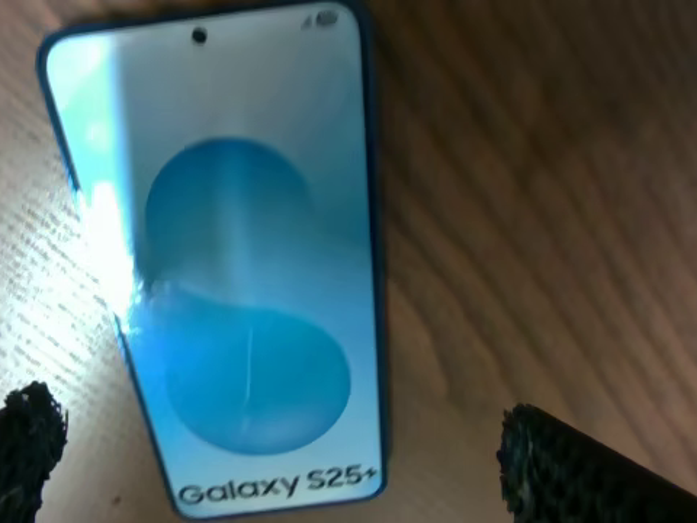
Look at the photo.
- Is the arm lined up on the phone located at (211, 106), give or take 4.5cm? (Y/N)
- N
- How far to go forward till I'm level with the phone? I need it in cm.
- In the gripper's forward direction, the gap from the tips to the phone measures 4.8cm.
